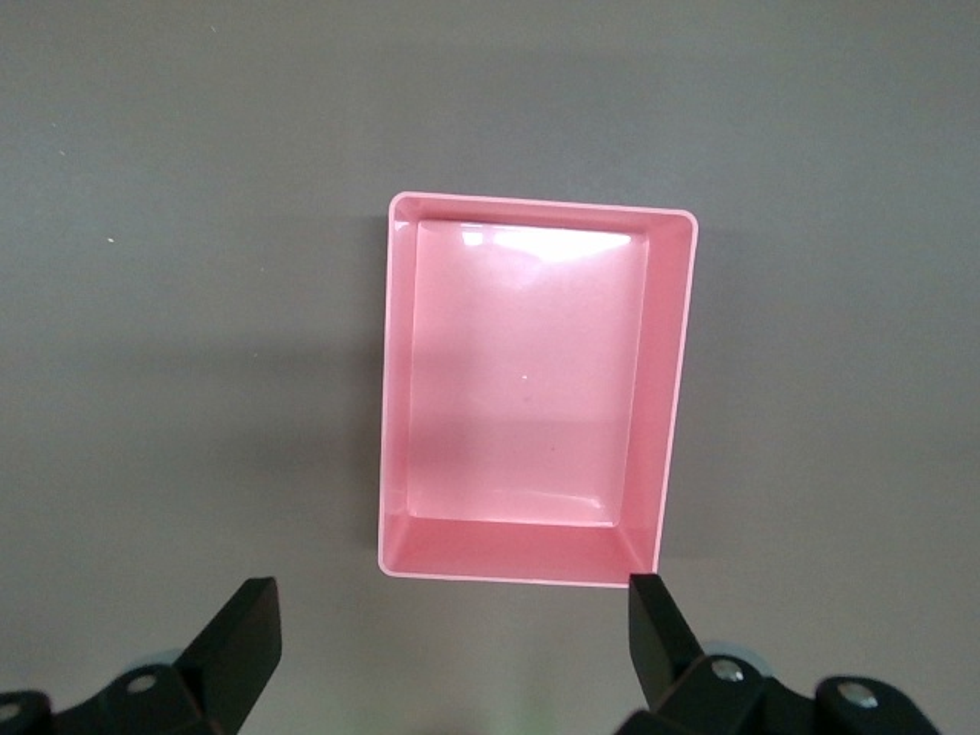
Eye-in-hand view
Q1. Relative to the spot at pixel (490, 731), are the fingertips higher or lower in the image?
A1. higher

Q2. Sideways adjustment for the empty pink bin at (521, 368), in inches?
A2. 1.6 in right

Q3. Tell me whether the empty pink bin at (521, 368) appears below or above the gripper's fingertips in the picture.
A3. above

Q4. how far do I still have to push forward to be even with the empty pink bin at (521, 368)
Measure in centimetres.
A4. 41.8 cm

